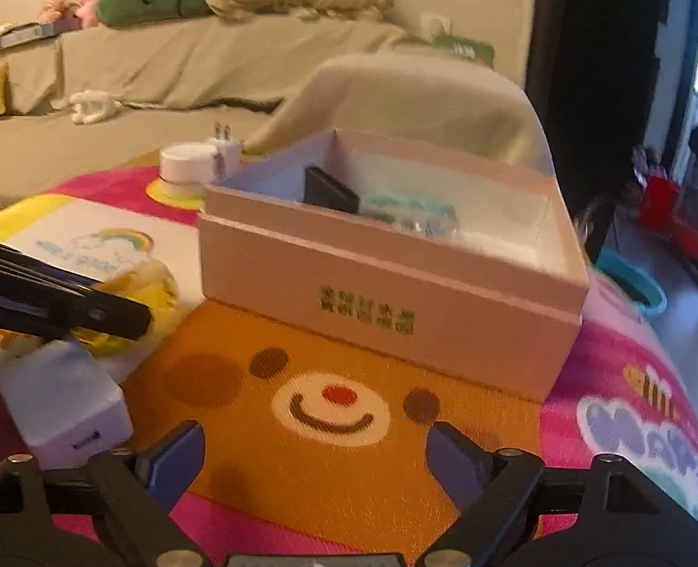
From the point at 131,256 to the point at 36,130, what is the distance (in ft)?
3.251

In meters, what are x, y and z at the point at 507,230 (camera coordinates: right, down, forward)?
(0.135, -0.047, 0.370)

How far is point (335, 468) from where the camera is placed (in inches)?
6.62

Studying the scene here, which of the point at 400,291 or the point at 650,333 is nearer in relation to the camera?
the point at 400,291

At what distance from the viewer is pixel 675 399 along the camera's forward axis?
23.9cm

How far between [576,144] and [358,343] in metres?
0.867

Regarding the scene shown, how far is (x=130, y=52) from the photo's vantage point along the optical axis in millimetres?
1094

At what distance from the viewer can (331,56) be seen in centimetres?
101.5

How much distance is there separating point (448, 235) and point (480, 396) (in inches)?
7.39

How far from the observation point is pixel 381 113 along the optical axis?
0.485 m

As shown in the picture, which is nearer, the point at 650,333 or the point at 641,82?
the point at 650,333

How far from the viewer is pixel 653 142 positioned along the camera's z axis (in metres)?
2.868

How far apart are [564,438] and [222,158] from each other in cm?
35.5

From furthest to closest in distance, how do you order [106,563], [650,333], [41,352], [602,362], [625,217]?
[625,217], [650,333], [602,362], [41,352], [106,563]

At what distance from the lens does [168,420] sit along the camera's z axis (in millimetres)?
176

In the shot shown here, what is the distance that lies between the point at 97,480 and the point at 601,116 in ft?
3.453

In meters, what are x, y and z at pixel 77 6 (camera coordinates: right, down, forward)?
(-0.920, -1.010, 1.174)

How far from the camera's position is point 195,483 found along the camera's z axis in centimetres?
15.3

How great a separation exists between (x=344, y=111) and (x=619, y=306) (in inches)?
13.78

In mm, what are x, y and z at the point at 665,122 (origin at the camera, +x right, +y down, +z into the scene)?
(2488, -1306, 2767)

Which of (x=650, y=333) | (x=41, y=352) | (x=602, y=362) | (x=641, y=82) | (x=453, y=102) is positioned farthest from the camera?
(x=641, y=82)

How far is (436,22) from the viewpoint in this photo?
3.696 ft

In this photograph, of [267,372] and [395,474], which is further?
[267,372]
